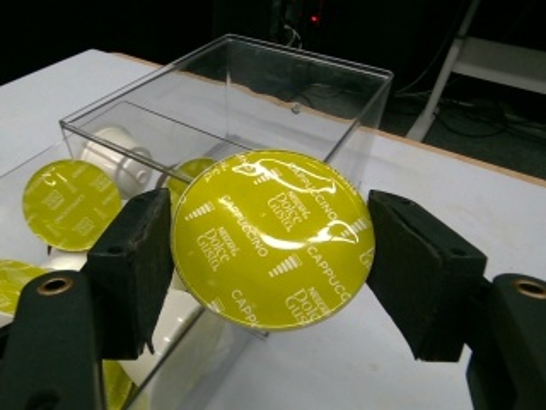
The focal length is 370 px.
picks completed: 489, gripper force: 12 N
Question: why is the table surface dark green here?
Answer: It isn't, the table is white.

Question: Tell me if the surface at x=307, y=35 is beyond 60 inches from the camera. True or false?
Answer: true

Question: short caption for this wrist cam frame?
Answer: Gripper holding a coffee capsule

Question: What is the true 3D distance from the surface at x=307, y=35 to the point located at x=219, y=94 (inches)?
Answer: 67.7 inches

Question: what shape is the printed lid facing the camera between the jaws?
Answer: The lid is round.

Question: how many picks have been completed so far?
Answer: 489 picks have been completed.

